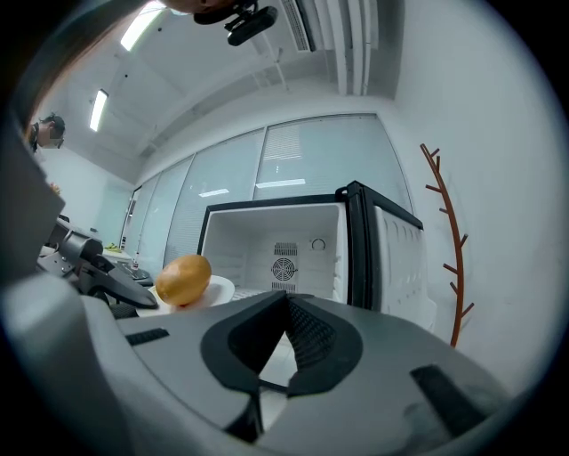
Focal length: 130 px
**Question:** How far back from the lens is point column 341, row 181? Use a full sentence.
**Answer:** Point column 341, row 181 has a depth from the camera of 77.4 centimeters.

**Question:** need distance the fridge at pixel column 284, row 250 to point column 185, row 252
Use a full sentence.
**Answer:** Measured in 3D, the distance from the fridge at pixel column 284, row 250 to point column 185, row 252 is 106.3 centimeters.

